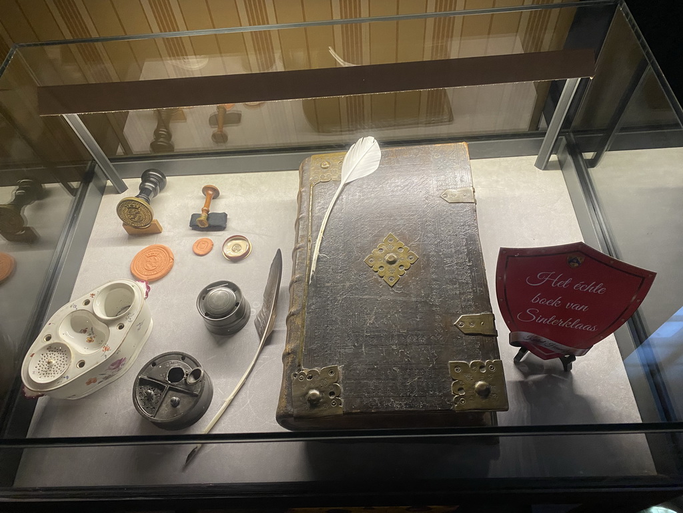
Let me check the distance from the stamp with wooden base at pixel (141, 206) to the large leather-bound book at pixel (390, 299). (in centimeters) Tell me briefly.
That's roughly 39.0 cm.
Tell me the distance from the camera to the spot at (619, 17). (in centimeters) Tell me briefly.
The camera is 86.9 cm from the spot at (619, 17).
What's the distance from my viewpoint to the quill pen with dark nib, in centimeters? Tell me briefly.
I'd say 82.5 cm.
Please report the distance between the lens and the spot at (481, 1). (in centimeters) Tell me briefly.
The depth is 95.6 cm.
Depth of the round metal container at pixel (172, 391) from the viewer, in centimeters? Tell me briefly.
About 77.2 cm from the camera.
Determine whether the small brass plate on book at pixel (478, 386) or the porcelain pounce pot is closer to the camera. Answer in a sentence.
The small brass plate on book is nearer the lens.
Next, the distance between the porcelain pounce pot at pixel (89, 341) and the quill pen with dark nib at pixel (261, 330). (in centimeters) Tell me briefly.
Close to 22.0 cm.
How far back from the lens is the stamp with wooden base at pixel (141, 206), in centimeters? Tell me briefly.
About 90.3 cm from the camera.
